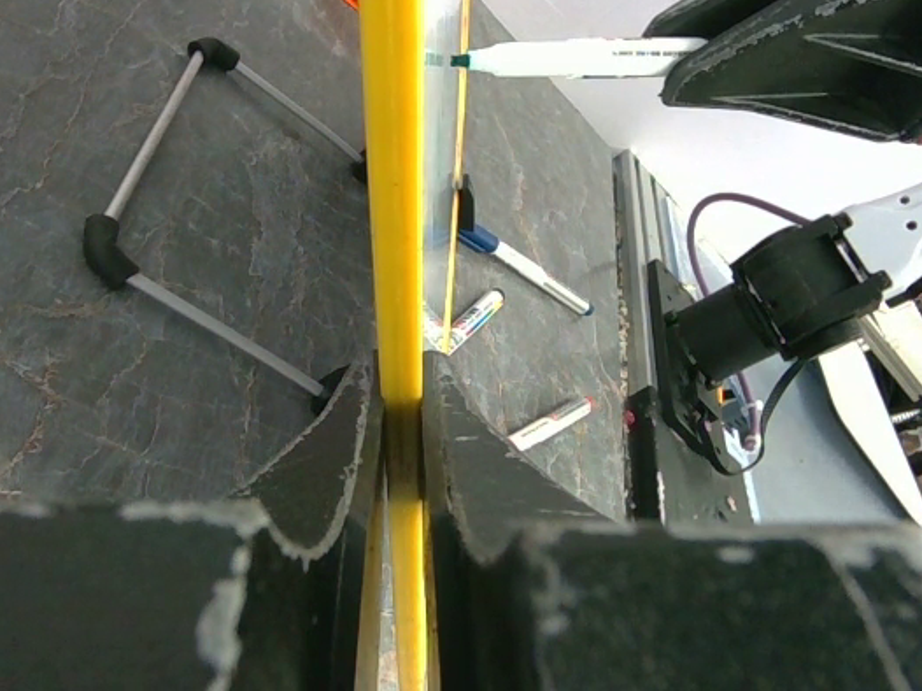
Input: Toward the yellow strip seen at (x=395, y=86): must the white marker seen at (x=570, y=411) shift left or right in the frame?
Output: left
Input: Which way in the image, up or down, should the robot move the white marker seen at (x=570, y=411) to put it at the yellow strip seen at (x=395, y=86)?
Output: up
Input: To get the yellow strip seen at (x=395, y=86) over to the white marker seen at (x=570, y=411), would it have to move closer to the camera or farther from the camera?
Output: farther
